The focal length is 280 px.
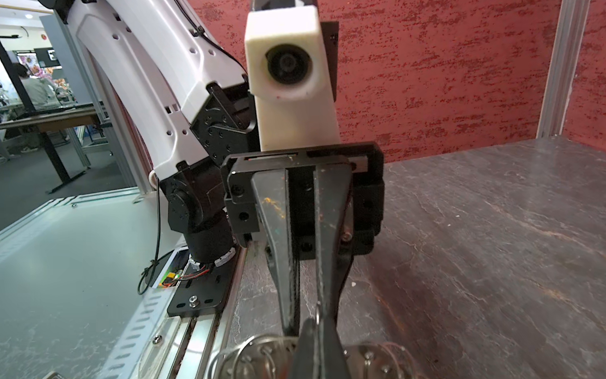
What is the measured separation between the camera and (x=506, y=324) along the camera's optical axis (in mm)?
271

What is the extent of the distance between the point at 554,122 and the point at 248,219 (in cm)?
82.1

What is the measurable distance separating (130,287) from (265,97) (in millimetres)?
398

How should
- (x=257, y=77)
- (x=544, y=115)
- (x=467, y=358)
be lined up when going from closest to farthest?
1. (x=257, y=77)
2. (x=467, y=358)
3. (x=544, y=115)

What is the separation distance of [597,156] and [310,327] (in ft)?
2.37

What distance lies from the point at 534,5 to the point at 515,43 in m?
0.07

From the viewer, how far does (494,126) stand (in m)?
0.68

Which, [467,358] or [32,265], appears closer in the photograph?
[467,358]

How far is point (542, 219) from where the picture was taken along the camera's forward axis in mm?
391

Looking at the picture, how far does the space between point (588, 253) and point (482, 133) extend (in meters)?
0.43

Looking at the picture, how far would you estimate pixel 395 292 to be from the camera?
0.33m

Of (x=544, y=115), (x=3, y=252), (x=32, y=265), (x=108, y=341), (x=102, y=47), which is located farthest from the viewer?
(x=544, y=115)

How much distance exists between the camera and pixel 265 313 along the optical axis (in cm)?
33.4

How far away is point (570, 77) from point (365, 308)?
2.353 feet

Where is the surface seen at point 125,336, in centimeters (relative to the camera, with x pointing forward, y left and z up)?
(33.8, 20.6, -15.9)

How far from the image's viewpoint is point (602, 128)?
0.55 metres

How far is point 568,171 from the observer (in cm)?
48.6

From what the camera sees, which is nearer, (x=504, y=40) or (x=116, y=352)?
(x=116, y=352)

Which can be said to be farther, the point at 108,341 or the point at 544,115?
the point at 544,115

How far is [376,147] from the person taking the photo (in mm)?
175

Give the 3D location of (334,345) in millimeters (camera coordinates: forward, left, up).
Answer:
(81, -9, -41)

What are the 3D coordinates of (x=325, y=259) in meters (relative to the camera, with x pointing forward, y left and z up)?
(0.122, -0.010, -0.028)

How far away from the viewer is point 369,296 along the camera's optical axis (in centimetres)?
33.0
